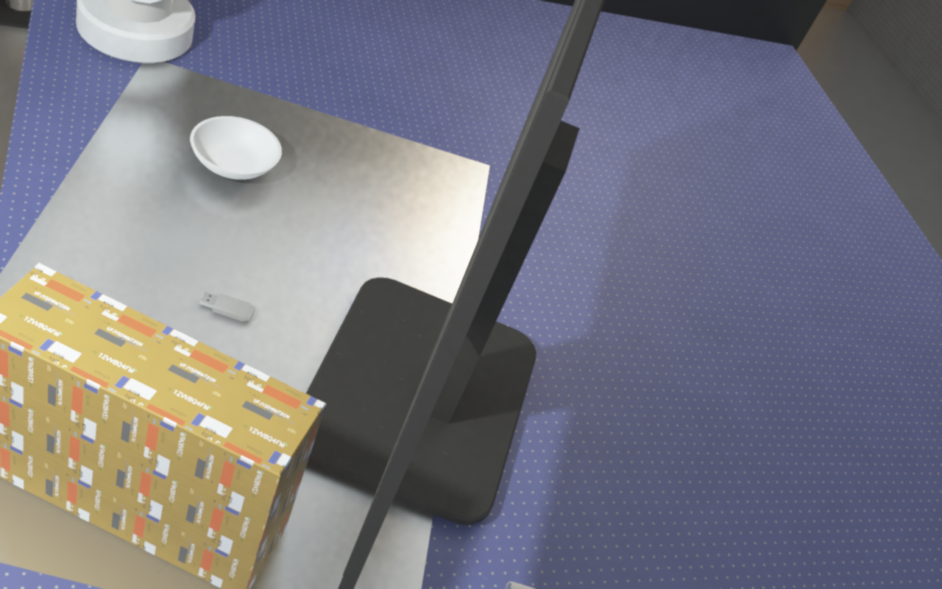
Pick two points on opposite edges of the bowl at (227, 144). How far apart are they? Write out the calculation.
True size ≈ 8.4 cm
Endpoints: (191, 133), (277, 161)
Apparent size = √((277 − 191)² + (161 − 133)²) = 90 px
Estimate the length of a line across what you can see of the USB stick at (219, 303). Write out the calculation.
True size ≈ 4.5 cm
Endpoints: (201, 297), (253, 314)
Apparent size = √((253 − 201)² + (314 − 297)²) = 55 px
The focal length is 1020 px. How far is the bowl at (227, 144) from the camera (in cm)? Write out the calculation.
Distance from the camera = focal length × true size / apparent size = 1020 × 8.4 / 90 = 95.2 cm
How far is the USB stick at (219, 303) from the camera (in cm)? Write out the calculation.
Distance from the camera = focal length × true size / apparent size = 1020 × 4.5 / 55 = 83.5 cm
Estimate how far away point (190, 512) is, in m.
0.64
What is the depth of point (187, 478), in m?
0.62
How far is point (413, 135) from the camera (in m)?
1.11
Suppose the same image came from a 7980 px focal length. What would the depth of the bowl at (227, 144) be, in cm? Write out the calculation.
Distance from the camera = focal length × true size / apparent size = 7980 × 8.4 / 90 = 744.8 cm
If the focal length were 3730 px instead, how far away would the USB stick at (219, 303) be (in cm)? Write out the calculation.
Distance from the camera = focal length × true size / apparent size = 3730 × 4.5 / 55 = 305.2 cm
